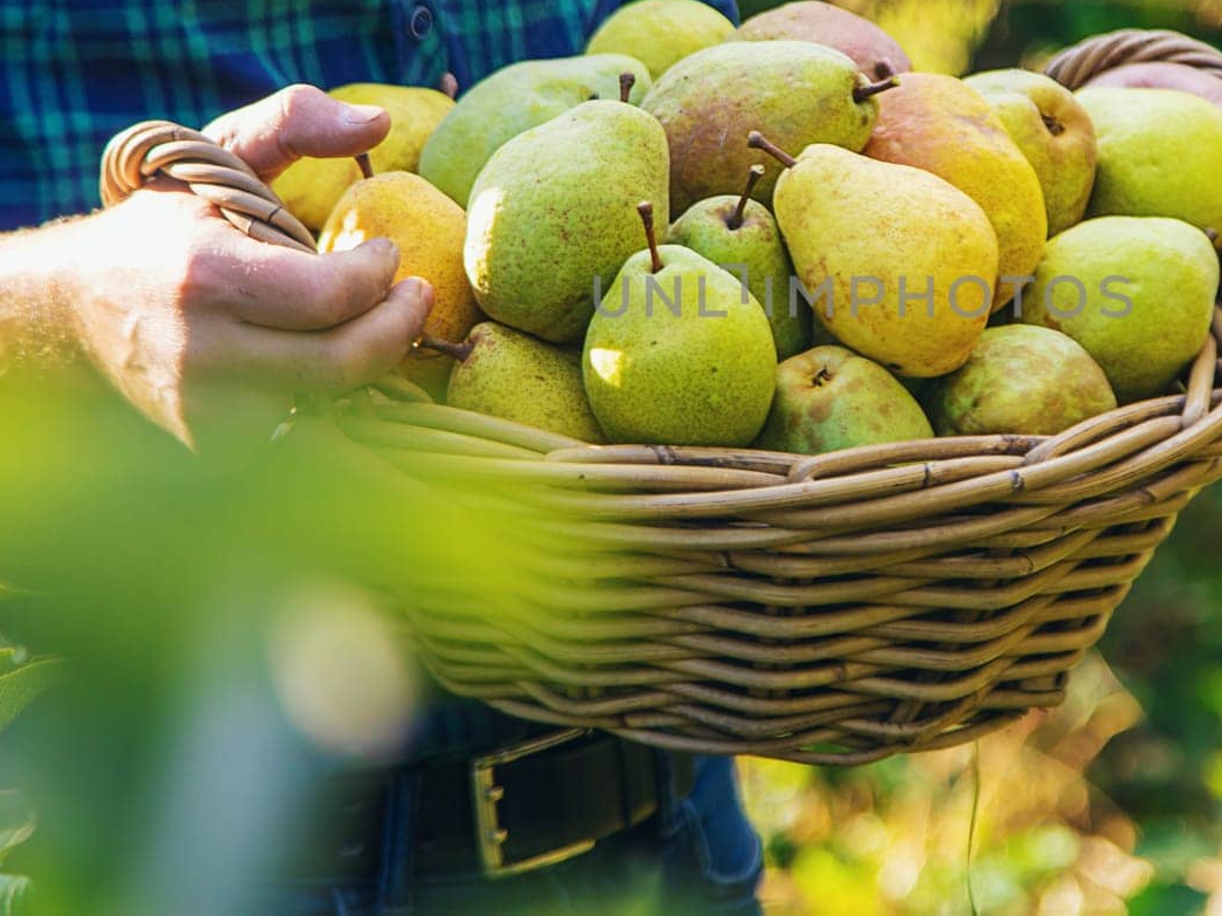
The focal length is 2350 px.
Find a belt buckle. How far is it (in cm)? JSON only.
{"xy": [492, 808], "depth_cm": 91.5}
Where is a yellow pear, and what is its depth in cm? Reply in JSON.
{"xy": [887, 257], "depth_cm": 81.3}
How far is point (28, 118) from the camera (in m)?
0.889
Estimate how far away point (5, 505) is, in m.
0.389
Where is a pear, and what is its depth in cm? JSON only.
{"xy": [564, 216], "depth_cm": 79.2}
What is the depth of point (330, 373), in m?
0.689
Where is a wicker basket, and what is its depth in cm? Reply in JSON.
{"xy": [789, 538], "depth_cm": 71.9}
